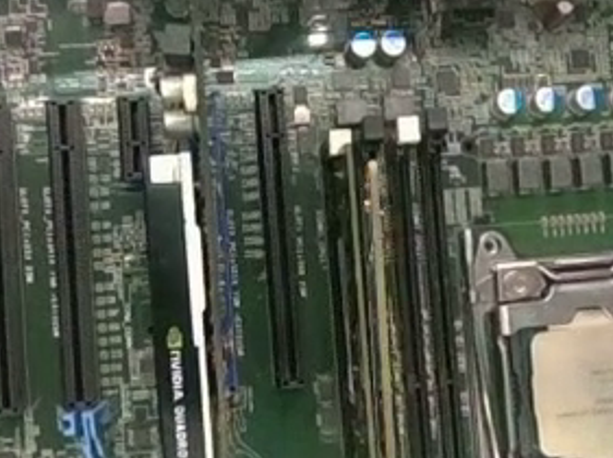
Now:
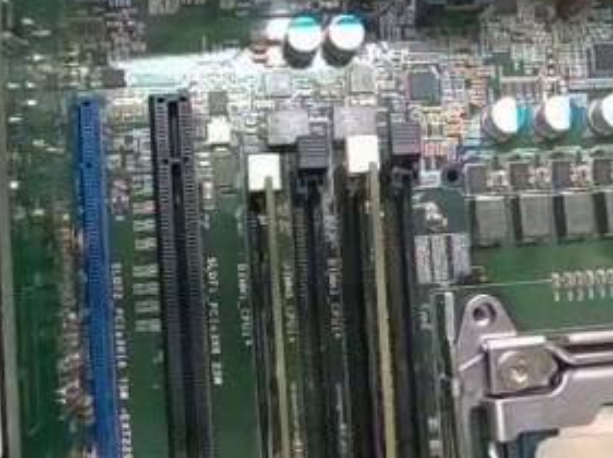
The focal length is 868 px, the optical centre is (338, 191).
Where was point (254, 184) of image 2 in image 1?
[333, 151]
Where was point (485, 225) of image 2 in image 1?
[493, 181]
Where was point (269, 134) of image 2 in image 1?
[338, 116]
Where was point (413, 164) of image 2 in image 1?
[442, 137]
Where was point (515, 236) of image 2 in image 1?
[515, 189]
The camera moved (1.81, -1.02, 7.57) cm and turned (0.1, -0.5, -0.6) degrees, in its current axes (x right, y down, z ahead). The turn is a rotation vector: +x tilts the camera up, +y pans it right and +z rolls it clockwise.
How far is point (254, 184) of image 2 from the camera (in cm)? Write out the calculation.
Match in image 1: (333, 151)
Lens distortion: small
Corrected for the turn = (333, 151) rotated by (-0.1, 0.5, 0.6) degrees = (341, 153)
Shift in x = 341 − 254 = 87 px
Pixels from centre = 341 − 338 = 3 px
Depth = (focal length × move right − pixels from centre × move ahead) / shift = (868 × 1.81 − 3 × 7.57) / 87 = (1571.08 − 22.71) / 87 = 1548.37 / 87 = 17.8 cm
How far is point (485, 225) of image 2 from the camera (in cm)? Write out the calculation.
Match in image 1: (493, 181)
Lens distortion: small
Corrected for the turn = (493, 181) rotated by (-0.1, 0.5, 0.6) degrees = (501, 184)
Shift in y = 184 − 225 = -41 px
Pixels from centre = 184 − 191 = -7 px
Depth = (focal length × move down − pixels from centre × move ahead) / shift = (868 × (-1.02) − (-7) × 7.57) / (-41) = (-885.36 − (-52.99)) / (-41) = -832.37 / (-41) = 20.3 cm
